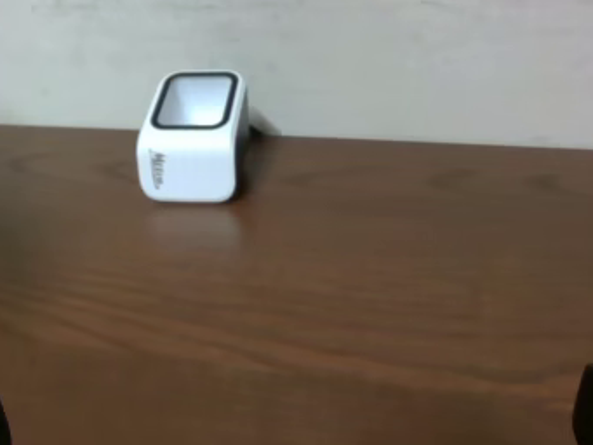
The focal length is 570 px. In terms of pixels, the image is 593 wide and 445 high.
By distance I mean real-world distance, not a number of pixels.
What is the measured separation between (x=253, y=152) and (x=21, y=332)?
0.309m

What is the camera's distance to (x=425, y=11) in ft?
1.777

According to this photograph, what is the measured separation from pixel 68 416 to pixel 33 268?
0.524 feet

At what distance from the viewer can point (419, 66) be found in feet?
1.865

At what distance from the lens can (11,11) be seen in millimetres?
621

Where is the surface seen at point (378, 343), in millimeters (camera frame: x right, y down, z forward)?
(50, 74, 349)

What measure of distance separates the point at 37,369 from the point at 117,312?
6.4 cm

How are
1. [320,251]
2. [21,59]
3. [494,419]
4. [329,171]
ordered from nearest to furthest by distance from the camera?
[494,419] < [320,251] < [329,171] < [21,59]

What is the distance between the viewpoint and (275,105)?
2.027 feet

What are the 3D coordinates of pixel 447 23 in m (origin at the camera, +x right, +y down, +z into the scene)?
(0.144, -0.190, 0.543)

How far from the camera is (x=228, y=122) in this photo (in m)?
0.491

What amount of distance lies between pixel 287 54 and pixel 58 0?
0.261 m

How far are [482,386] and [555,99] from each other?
35.4 cm

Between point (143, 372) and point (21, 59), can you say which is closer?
point (143, 372)

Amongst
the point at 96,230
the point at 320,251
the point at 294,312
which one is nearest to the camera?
the point at 294,312

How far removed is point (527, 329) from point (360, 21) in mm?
342

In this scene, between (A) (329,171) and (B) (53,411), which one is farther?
(A) (329,171)

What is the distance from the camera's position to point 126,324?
1.215 feet

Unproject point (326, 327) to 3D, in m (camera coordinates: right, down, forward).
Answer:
(0.019, 0.067, 0.363)

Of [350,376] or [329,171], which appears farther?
[329,171]

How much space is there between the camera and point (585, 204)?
485 mm

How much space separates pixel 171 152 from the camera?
481 mm

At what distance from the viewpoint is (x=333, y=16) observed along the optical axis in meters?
0.560
